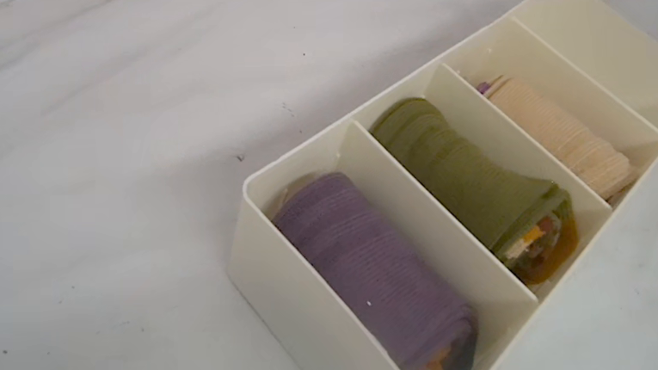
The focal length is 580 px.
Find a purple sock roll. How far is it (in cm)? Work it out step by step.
Pixel: (404, 301)
Endpoints: (304, 186), (445, 348)
Span in pixels = √((445 - 304)² + (348 - 186)²) = 215 px
Physical span ≈ 8.8 cm
Distance = focal length · physical span / span in pixels = 580 · 8.8 / 215 = 23.7 cm
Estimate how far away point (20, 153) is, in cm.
30.9
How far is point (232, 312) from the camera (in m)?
0.282
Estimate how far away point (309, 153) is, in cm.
27.2
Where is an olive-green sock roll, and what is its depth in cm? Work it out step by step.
Pixel: (513, 208)
Endpoints: (399, 102), (566, 257)
Span in pixels = √((566 - 399)² + (257 - 102)²) = 228 px
Physical span ≈ 11.3 cm
Distance = focal length · physical span / span in pixels = 580 · 11.3 / 228 = 28.7 cm
